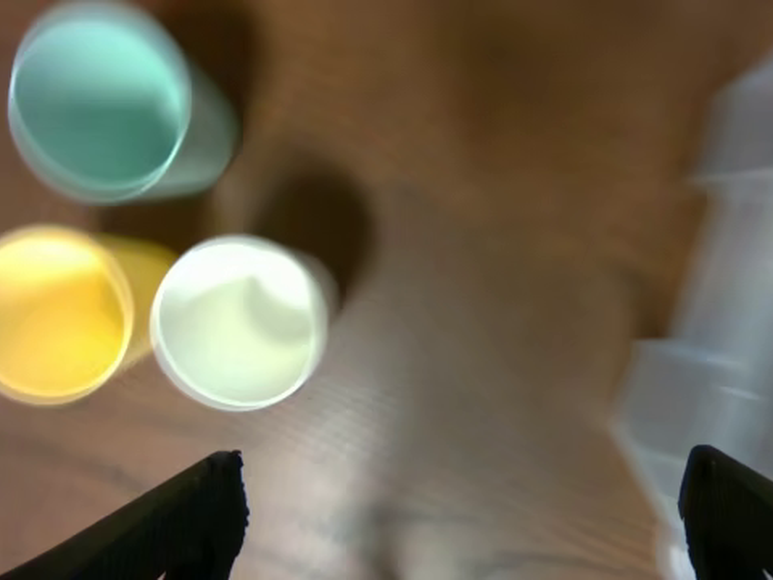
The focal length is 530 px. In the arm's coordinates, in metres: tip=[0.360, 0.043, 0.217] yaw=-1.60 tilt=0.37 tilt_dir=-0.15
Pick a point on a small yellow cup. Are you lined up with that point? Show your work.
Small yellow cup: pixel (60, 284)
Where the gripper would land: (434, 313)
Gap right in the picture ≈ -0.203 m
Gap up in the picture ≈ 0.020 m
Picture right, in the arm's axes = (cos(yaw), sin(yaw)) = (cos(-1.60), sin(-1.60)) = (-0.029, -1.000)
Picture up, in the arm's axes = (-sin(yaw), cos(yaw)) = (1.000, -0.029)
Move = gap right × picture right + gap up × picture up = -0.203 × (-0.029, -1.000) + 0.020 × (1.000, -0.029) = (0.026, 0.202) m
New position = tip + move = (0.360, 0.043) + (0.026, 0.202) = (0.386, 0.245) m
Distance to move = √(0.026² + 0.202²) = 0.204 m
Lined up (within 0.02 m)? 0.204 ≥ 0.02, so no
